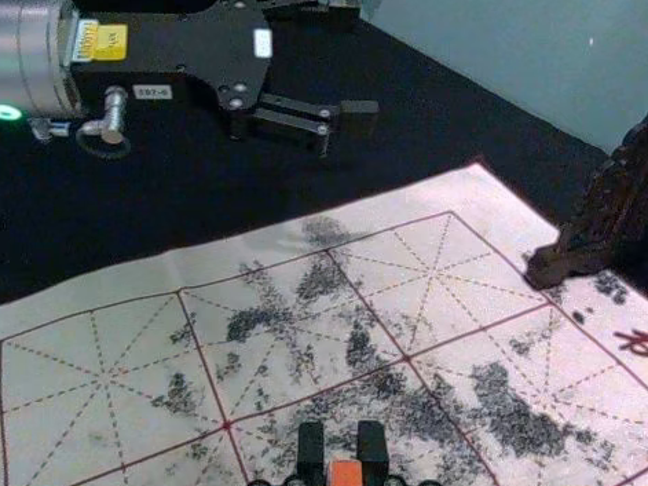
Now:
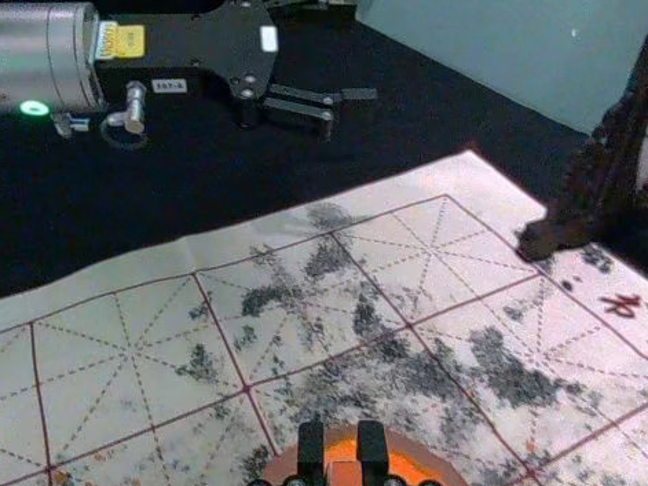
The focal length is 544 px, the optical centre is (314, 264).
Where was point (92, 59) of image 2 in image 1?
[69, 61]
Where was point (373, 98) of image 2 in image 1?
[374, 111]
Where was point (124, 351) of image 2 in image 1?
[97, 378]
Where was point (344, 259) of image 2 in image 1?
[339, 280]
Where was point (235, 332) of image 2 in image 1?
[218, 360]
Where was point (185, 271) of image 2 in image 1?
[168, 289]
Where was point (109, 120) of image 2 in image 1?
[85, 128]
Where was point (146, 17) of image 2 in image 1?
[130, 16]
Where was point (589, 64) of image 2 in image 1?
[607, 75]
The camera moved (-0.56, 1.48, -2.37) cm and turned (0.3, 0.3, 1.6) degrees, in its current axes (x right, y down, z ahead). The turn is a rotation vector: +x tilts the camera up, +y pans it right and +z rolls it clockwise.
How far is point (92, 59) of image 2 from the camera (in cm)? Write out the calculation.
In image 1: (69, 61)
Lens distortion: small
With the camera's turn undone = (69, 61) rotated by (-0.3, -0.3, -1.6) degrees = (60, 71)
Parallax in x = 60 − 92 = -32 px
Pixels from centre = 60 − 314 = -254 px
Depth = (focal length × move right − pixels from centre × move ahead) ÷ parallax = (544 × (-0.56) − (-254) × (-2.37)) ÷ (-32) = (-304.64 − 601.98) ÷ (-32) = -906.62 ÷ (-32) = 28.3 cm
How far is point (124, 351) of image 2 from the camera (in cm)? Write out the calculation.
In image 1: (97, 378)
Lens distortion: small
With the camera's turn undone = (97, 378) rotated by (-0.3, -0.3, -1.6) degrees = (97, 387)
Parallax in y = 387 − 351 = 36 px
Pixels from centre = 387 − 264 = 123 px
Depth = (focal length × move down − pixels from centre × move ahead) ÷ parallax = (544 × 1.48 − 123 × (-2.37)) ÷ 36 = (805.12 − (-291.51)) ÷ 36 = 1096.63 ÷ 36 = 30.5 cm
